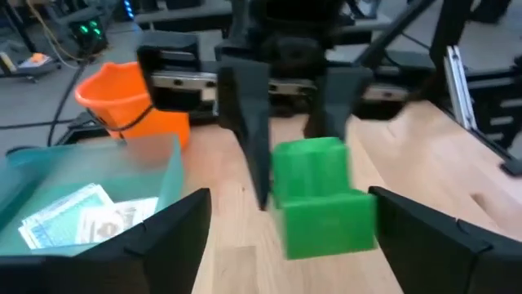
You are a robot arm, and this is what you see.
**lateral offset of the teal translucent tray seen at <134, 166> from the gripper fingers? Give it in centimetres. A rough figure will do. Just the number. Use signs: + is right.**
-21

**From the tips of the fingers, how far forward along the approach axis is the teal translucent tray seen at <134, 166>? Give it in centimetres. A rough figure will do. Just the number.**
29

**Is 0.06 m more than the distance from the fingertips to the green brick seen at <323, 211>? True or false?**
true

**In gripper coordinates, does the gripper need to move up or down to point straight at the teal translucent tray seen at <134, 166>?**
down

